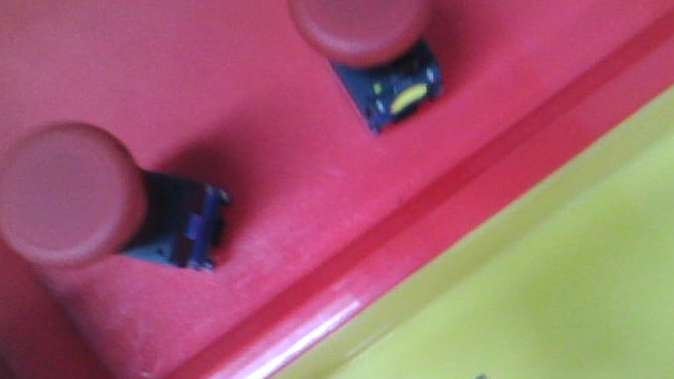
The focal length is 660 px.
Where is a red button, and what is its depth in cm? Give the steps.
Position in the image: (363, 22)
Edges: (294, 22), (427, 22)
Size in the image = 427 - 294 = 133 px
Actual size ≈ 3.4 cm
Depth = focal length * actual size / size in the image = 660 * 3.4 / 133 = 16.9 cm
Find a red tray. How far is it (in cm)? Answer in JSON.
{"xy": [113, 356], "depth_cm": 24.4}
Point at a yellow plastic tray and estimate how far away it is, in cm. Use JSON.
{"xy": [647, 300], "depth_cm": 24.0}
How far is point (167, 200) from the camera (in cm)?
20.0
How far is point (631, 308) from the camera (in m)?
0.240
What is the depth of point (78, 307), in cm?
24.6
